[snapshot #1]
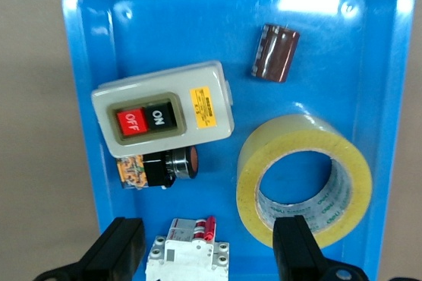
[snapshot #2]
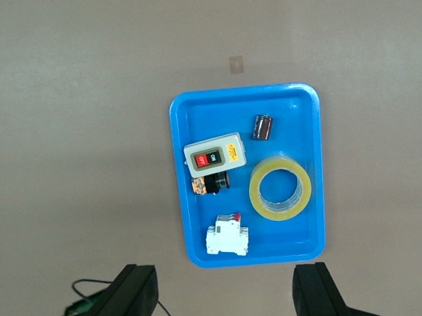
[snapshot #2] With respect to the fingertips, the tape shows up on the right side of the frame.
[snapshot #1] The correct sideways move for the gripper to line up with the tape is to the right.
